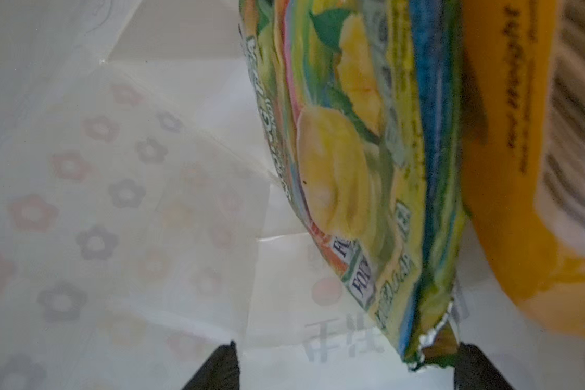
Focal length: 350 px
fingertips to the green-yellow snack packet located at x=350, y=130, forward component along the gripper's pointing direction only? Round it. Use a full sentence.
The forward offset of the green-yellow snack packet located at x=350, y=130 from the gripper's fingertips along the gripper's pointing direction is 1 in.
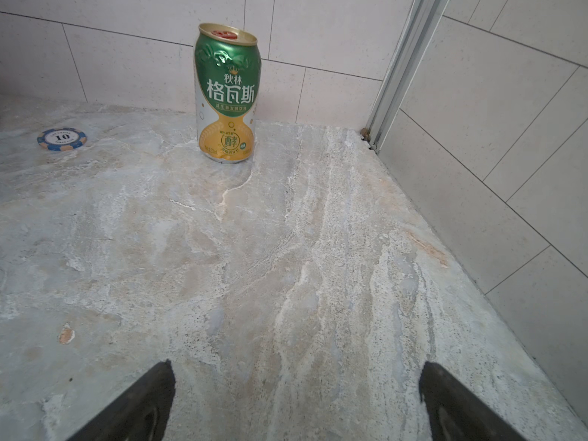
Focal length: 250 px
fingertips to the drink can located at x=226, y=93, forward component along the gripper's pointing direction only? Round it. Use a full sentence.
The forward offset of the drink can located at x=226, y=93 from the gripper's fingertips along the gripper's pointing direction is 8 in.
